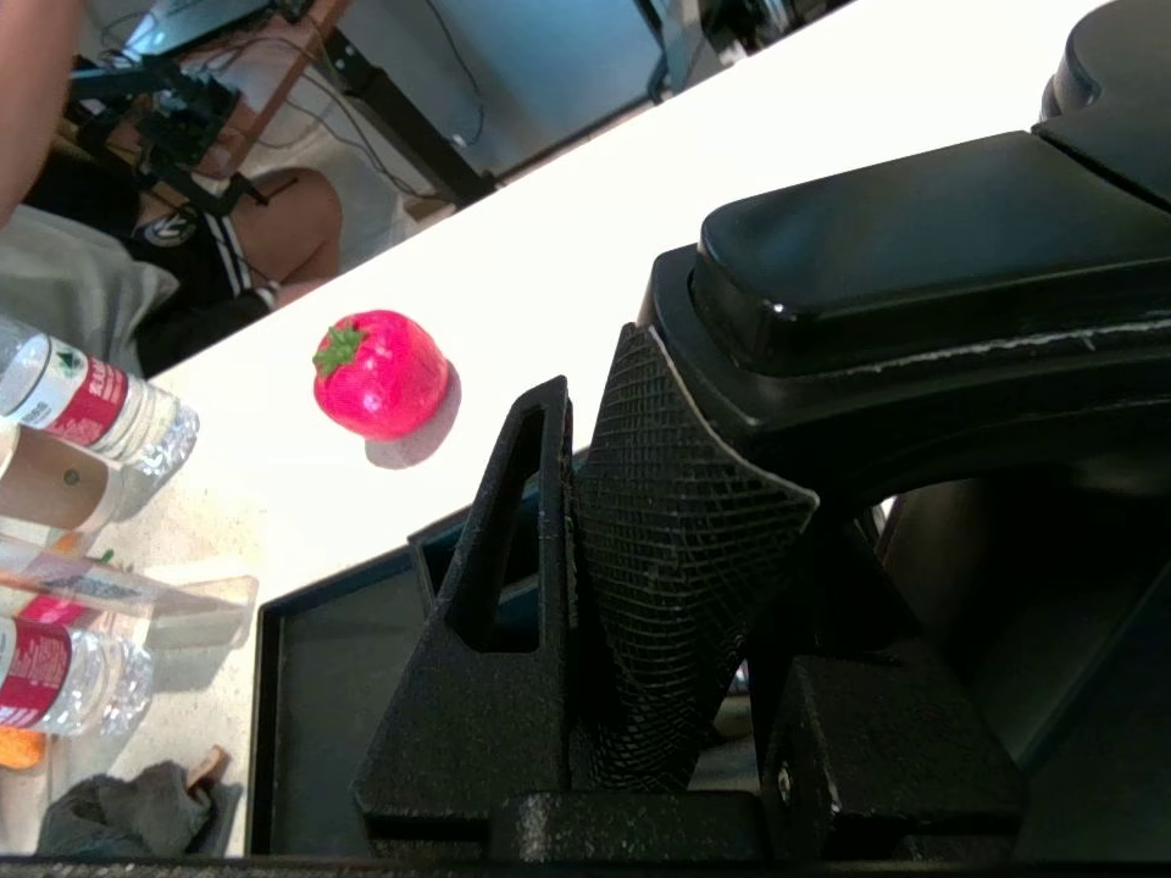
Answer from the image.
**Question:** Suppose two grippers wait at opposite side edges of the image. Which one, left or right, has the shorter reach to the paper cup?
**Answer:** Left.

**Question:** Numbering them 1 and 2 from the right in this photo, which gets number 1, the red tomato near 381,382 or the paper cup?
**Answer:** The red tomato.

